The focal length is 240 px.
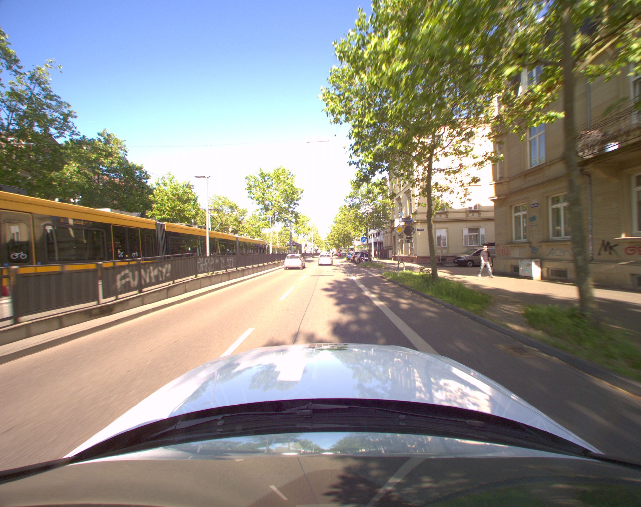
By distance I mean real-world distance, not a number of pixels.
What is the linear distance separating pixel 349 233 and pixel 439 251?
68.9ft

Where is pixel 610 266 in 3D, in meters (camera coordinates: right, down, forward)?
(9.65, 0.50, 8.09)

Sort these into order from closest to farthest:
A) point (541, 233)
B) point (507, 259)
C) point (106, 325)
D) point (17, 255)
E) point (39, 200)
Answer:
point (106, 325) < point (17, 255) < point (39, 200) < point (541, 233) < point (507, 259)

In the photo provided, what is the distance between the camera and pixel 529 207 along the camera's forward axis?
11.5 meters

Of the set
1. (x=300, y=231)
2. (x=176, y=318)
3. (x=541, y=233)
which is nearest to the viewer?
(x=176, y=318)

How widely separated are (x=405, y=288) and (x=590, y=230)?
679 centimetres

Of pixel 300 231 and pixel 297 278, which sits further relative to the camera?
pixel 300 231

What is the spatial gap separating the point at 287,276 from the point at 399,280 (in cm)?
685

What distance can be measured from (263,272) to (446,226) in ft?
64.7

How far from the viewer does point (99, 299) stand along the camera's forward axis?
5.50 m

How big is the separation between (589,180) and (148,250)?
18887mm

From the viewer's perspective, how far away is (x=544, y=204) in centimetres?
1070

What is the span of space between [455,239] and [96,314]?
28.0 m

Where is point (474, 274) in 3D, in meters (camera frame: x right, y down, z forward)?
(9.22, 1.36, 14.78)

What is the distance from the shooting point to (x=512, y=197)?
12.6 m

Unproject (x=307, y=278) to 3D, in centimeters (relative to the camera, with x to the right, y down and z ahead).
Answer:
(-101, 153, 1386)

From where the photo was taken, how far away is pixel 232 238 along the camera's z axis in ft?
74.6

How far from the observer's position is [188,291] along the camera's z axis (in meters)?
8.73

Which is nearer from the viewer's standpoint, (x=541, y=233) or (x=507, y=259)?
(x=541, y=233)

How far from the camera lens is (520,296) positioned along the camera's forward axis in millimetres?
7656

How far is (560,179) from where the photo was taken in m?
9.81

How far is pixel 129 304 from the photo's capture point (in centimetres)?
618

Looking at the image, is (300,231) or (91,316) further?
(300,231)
